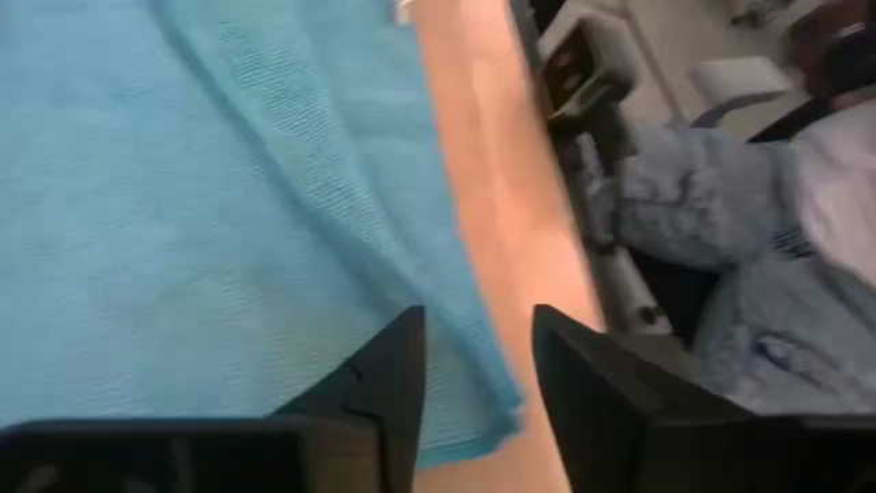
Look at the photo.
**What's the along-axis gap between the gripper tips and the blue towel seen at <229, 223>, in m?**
0.059 m

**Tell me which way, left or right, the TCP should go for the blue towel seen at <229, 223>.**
Left

